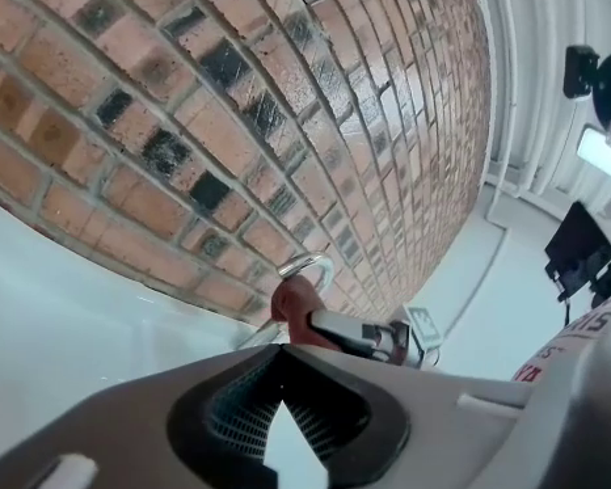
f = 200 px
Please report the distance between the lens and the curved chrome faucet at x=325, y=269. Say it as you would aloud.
Three hundred twenty-three millimetres
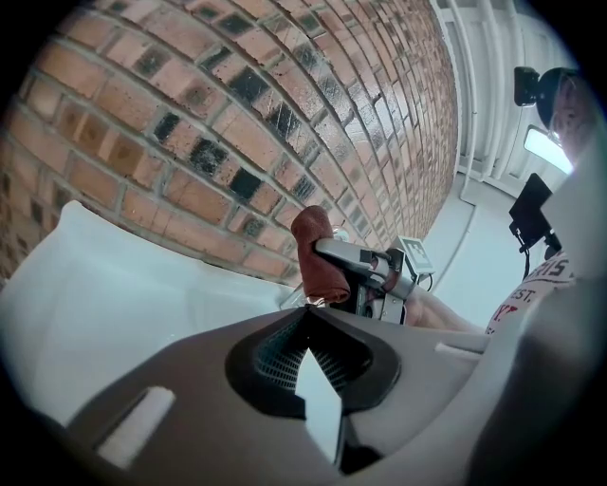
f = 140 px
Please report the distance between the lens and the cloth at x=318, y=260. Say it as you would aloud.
One hundred eighty-two millimetres
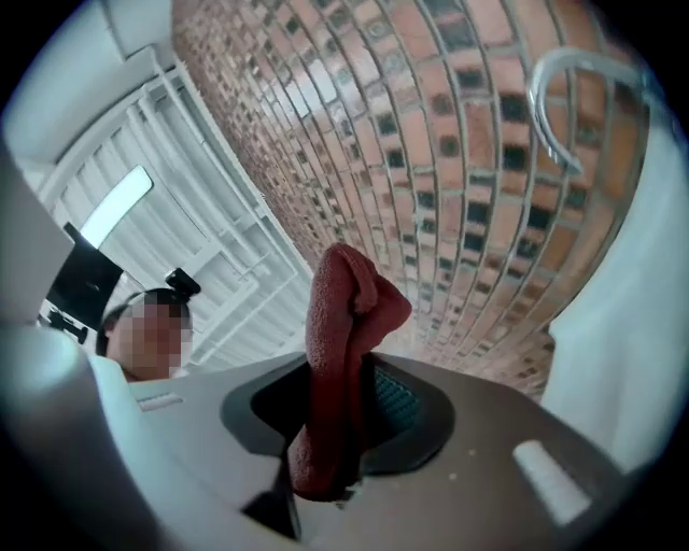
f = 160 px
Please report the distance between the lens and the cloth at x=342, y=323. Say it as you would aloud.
Ninety-eight millimetres
